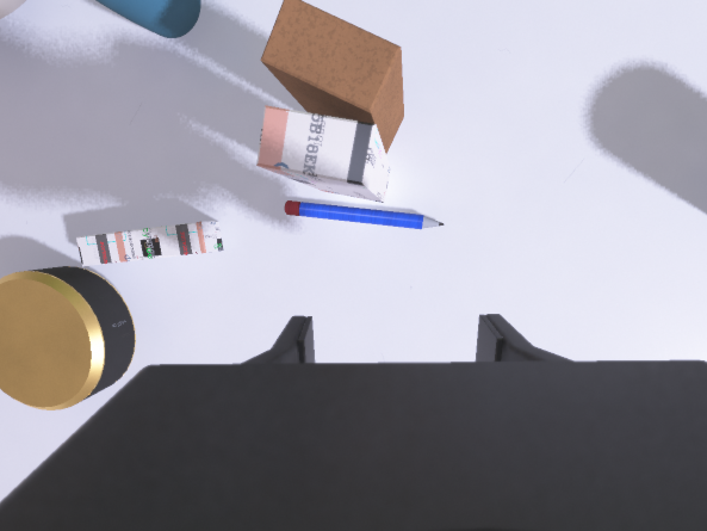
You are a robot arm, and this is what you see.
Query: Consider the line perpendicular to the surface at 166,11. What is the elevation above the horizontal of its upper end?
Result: about 6 deg
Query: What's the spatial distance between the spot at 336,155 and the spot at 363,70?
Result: about 3.4 cm
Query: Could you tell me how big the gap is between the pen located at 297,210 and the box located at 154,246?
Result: about 4.3 cm
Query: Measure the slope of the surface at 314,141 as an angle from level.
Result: about 0 deg
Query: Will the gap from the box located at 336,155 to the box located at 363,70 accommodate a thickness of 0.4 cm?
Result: yes
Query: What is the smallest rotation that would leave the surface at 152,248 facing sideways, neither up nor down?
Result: about 90 deg
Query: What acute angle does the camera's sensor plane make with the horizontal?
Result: about 10 deg
